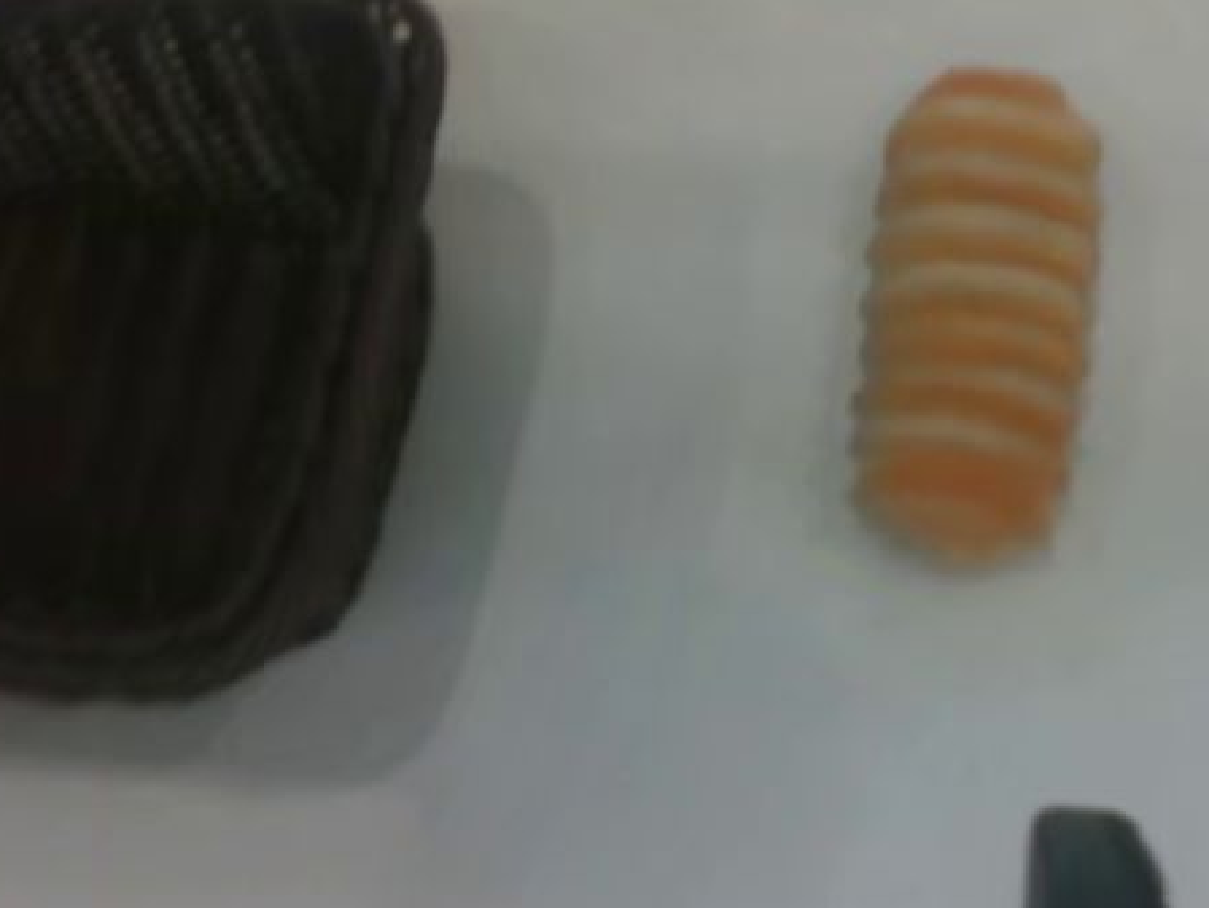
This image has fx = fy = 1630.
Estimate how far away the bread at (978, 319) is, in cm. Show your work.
Physical span ≈ 6.0 cm
Edge pixels: (865, 309), (1091, 329)
Span in the image = sqrt((1091 - 865)^2 + (329 - 309)^2) = 227 px
Depth = focal length * physical span / span in the image = 1630 * 6.0 / 227 = 43.1 cm
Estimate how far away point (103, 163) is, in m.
0.486
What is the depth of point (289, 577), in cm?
38.4
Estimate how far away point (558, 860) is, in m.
0.433
